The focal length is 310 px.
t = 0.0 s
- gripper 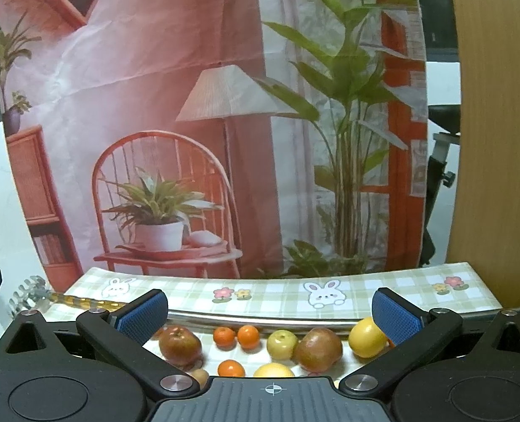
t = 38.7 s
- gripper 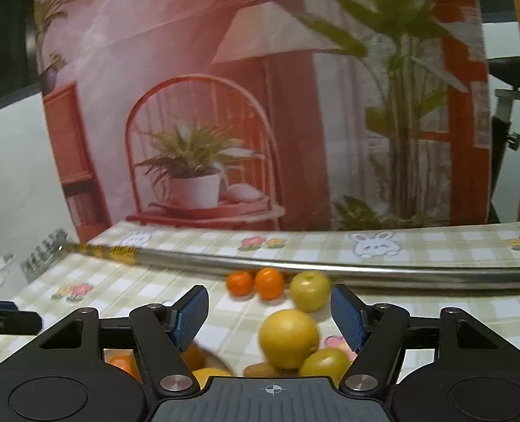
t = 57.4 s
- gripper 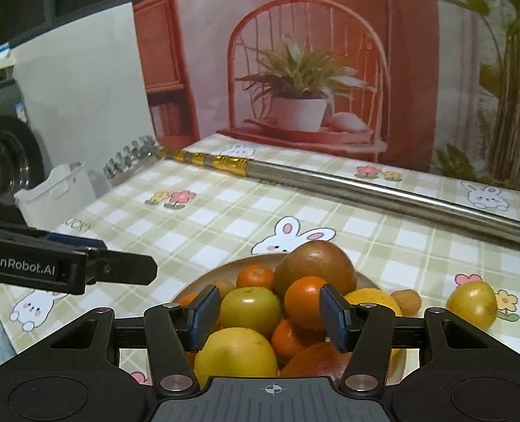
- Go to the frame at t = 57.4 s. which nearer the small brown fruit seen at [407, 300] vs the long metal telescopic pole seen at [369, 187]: small brown fruit
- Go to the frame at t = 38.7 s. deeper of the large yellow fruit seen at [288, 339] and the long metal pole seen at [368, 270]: long metal pole
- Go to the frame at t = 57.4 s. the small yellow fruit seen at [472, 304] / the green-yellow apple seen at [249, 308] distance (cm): 17.9
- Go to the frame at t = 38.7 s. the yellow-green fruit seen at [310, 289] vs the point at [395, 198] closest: yellow-green fruit seen at [310, 289]
